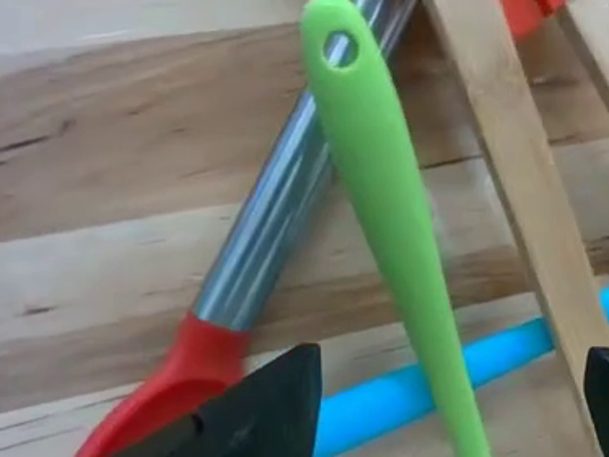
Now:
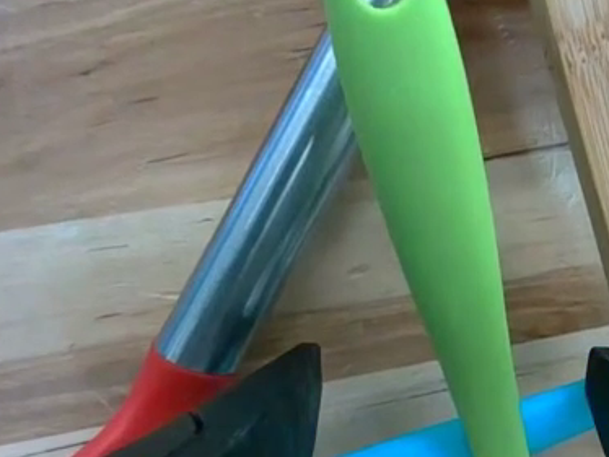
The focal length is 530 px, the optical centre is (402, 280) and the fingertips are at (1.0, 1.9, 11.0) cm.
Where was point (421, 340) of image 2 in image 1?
[391, 305]
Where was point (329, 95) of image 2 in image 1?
[313, 124]
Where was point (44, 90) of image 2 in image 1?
[104, 126]
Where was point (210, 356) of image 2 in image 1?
[232, 321]
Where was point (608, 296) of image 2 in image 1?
[524, 270]
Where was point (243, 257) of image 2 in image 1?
[252, 246]
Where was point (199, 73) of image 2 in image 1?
[217, 111]
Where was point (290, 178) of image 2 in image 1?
[286, 186]
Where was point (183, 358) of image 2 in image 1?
[211, 324]
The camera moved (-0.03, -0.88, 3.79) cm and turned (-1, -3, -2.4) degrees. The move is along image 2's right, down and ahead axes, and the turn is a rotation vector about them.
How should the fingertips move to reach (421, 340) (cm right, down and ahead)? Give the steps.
Same point in image 1: (391, 305)
Lens distortion: small
Without the rotation = (391, 305) rotated by (1, 3, 2.4) degrees = (418, 296)
Parallax in y = 296 - 340 = -44 px
Pixels from centre = 296 - 280 = 16 px
Depth = (focal length * move down - pixels from centre * move ahead) / parallax = (530 * (-0.88) - 16 * 3.79) / (-44) = (-466.4 - 60.64) / (-44) = -527.04 / (-44) = 12.0 cm
Right of the camera = (x - centre x) * depth / focal length = (421 - 402) * 12.0 / 530 = 0.4 cm
Down from the camera = (y - centre y) * depth / focal length = (340 - 280) * 12.0 / 530 = 1.4 cm
Offset = (right, down, depth) - fingertips = (0.4, 1.4, 12.0) - (1.0, 1.9, 11.0) = (-0.6, -0.5, 1.0) cm
Would the fingertips close on that exact spot? maybe
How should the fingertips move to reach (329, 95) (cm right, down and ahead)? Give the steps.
Same point in image 1: (313, 124)
Lens distortion: small
Without the rotation = (313, 124) rotated by (1, 3, 2.4) degrees = (348, 112)
Parallax in x = 348 - 329 = 19 px
Pixels from centre = 348 - 402 = -54 px
Depth = (focal length * move right - pixels from centre * move ahead) / parallax = (530 * (-0.03) - (-54) * 3.79) / 19 = (-15.9 - (-204.66)) / 19 = 188.76 / 19 = 9.9 cm
Right of the camera = (x - centre x) * depth / focal length = (329 - 402) * 9.9 / 530 = -1.4 cm
Down from the camera = (y - centre y) * depth / focal length = (95 - 280) * 9.9 / 530 = -3.5 cm
Offset = (right, down, depth) - fingertips = (-1.4, -3.5, 9.9) - (1.0, 1.9, 11.0) = (-2.4, -5.4, -1.1) cm
Would the fingertips close on that exact spot? no
